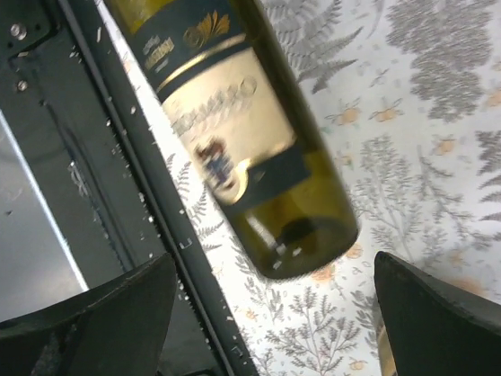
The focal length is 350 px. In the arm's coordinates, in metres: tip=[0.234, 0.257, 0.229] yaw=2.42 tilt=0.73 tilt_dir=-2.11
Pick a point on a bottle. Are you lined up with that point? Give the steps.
Bottle: pixel (211, 58)
Going straight down, the gripper lands at: (285, 243)
Error right in the picture ≈ -0.033 m
Error up in the picture ≈ 0.090 m
Picture right, in the arm's axes = (cos(yaw), sin(yaw)) = (cos(2.42), sin(2.42)) = (-0.751, 0.661)
Picture up, in the arm's axes = (-sin(yaw), cos(yaw)) = (-0.661, -0.751)
Move = error right × picture right + error up × picture up = -0.033 × (-0.751, 0.661) + 0.090 × (-0.661, -0.751) = (-0.035, -0.089) m
Goal = tip + move = (0.234, 0.257) + (-0.035, -0.089) = (0.199, 0.168) m
Length of the move = √((-0.035)² + (-0.089)²) = 0.096 m
Lined up (within 0.02 m)? 0.096 ≥ 0.02, so no
